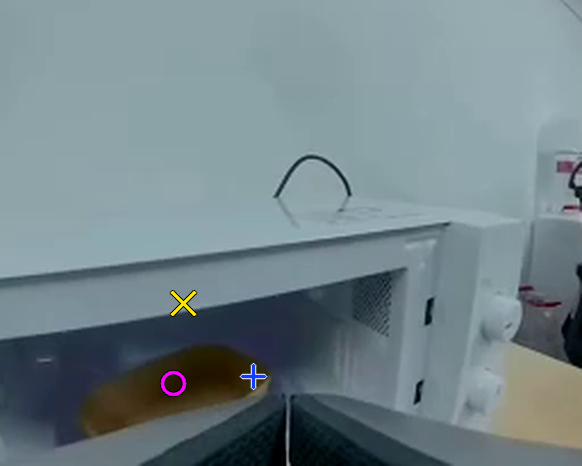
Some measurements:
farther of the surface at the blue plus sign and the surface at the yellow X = surface at the blue plus sign
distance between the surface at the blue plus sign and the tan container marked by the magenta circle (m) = 0.08
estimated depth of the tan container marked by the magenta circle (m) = 0.32
